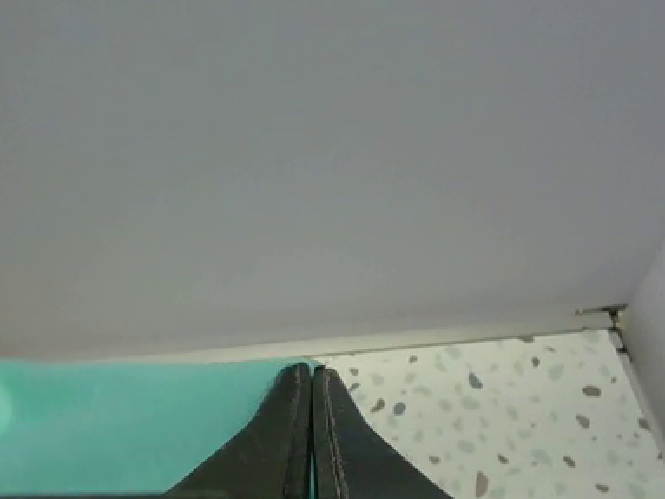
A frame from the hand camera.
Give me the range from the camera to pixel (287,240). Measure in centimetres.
66.8
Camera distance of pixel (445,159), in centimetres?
61.6
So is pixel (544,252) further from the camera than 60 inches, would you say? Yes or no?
no
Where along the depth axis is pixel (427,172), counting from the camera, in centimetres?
62.7
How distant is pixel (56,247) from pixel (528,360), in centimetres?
50.8
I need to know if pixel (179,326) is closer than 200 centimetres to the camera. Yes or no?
yes
